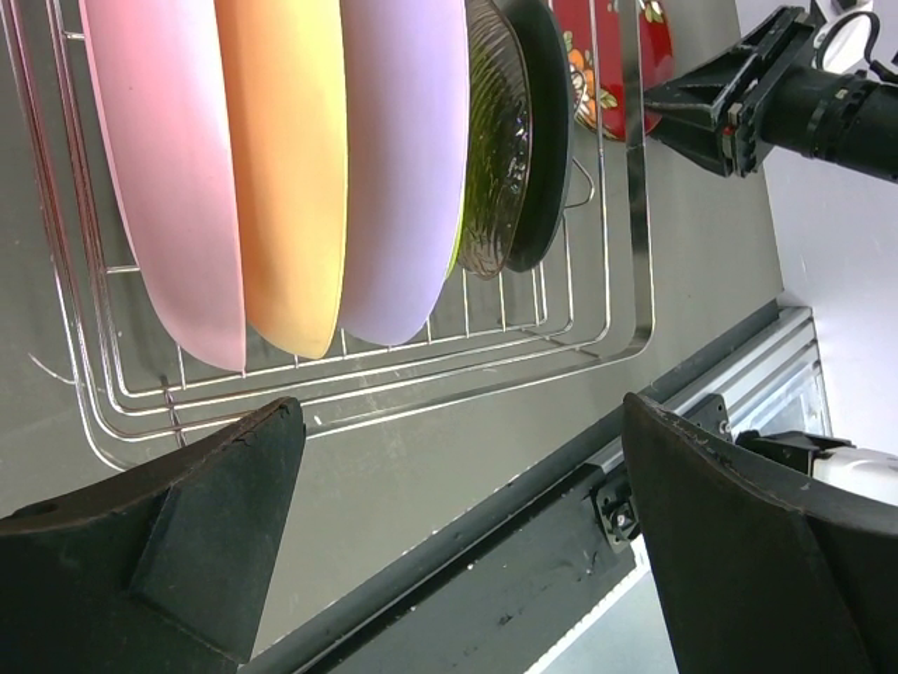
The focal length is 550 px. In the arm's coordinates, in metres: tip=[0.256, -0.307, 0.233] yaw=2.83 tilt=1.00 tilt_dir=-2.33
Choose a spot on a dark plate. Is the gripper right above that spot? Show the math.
Dark plate: at (535, 24)
Where the gripper would land: (266, 369)
Error right in the picture: about 0.095 m
Error up in the picture: about 0.170 m
Picture right, in the arm's axes = (cos(yaw), sin(yaw)) = (cos(2.83), sin(2.83)) = (-0.952, 0.307)
Picture up, in the arm's axes = (-sin(yaw), cos(yaw)) = (-0.307, -0.952)
Move = error right * picture right + error up * picture up = 0.095 * (-0.952, 0.307) + 0.170 * (-0.307, -0.952) = (-0.143, -0.133) m
New position = tip + move = (0.256, -0.307) + (-0.143, -0.133) = (0.113, -0.440) m
Distance to move = sqrt((-0.143)^2 + (-0.133)^2) = 0.195 m
Lined up (within 0.02 m)? 0.195 >= 0.02, so no
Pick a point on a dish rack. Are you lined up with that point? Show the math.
Dish rack: at (507, 333)
Where the gripper would land: (266, 369)
Error right in the picture: about 0.182 m
Error up in the picture: about 0.021 m
Picture right, in the arm's axes = (cos(yaw), sin(yaw)) = (cos(2.83), sin(2.83)) = (-0.952, 0.307)
Picture up, in the arm's axes = (-sin(yaw), cos(yaw)) = (-0.307, -0.952)
Move = error right * picture right + error up * picture up = 0.182 * (-0.952, 0.307) + 0.021 * (-0.307, -0.952) = (-0.180, 0.036) m
New position = tip + move = (0.256, -0.307) + (-0.180, 0.036) = (0.076, -0.271) m
Distance to move = sqrt((-0.180)^2 + 0.036^2) = 0.184 m
Lined up (within 0.02 m)? 0.184 >= 0.02, so no
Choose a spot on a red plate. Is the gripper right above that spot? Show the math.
Red plate: at (578, 27)
Where the gripper would land: (266, 369)
Error right in the picture: about 0.232 m
Error up in the picture: about 0.261 m
Picture right, in the arm's axes = (cos(yaw), sin(yaw)) = (cos(2.83), sin(2.83)) = (-0.952, 0.307)
Picture up, in the arm's axes = (-sin(yaw), cos(yaw)) = (-0.307, -0.952)
Move = error right * picture right + error up * picture up = 0.232 * (-0.952, 0.307) + 0.261 * (-0.307, -0.952) = (-0.301, -0.177) m
New position = tip + move = (0.256, -0.307) + (-0.301, -0.177) = (-0.045, -0.484) m
Distance to move = sqrt((-0.301)^2 + (-0.177)^2) = 0.349 m
Lined up (within 0.02 m)? 0.349 >= 0.02, so no
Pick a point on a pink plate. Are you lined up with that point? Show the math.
Pink plate: at (155, 56)
Where the gripper would land: (266, 369)
Error right in the picture: about -0.073 m
Error up in the picture: about 0.082 m
Picture right, in the arm's axes = (cos(yaw), sin(yaw)) = (cos(2.83), sin(2.83)) = (-0.952, 0.307)
Picture up, in the arm's axes = (-sin(yaw), cos(yaw)) = (-0.307, -0.952)
Move = error right * picture right + error up * picture up = -0.073 * (-0.952, 0.307) + 0.082 * (-0.307, -0.952) = (0.044, -0.100) m
New position = tip + move = (0.256, -0.307) + (0.044, -0.100) = (0.300, -0.407) m
Distance to move = sqrt(0.044^2 + (-0.100)^2) = 0.109 m
Lined up (within 0.02 m)? 0.109 >= 0.02, so no
